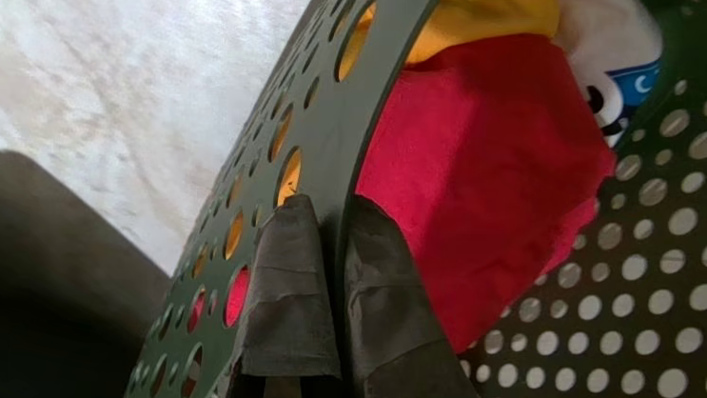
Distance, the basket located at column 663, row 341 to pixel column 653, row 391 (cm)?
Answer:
2 cm
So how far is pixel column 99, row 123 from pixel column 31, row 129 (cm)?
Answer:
5 cm
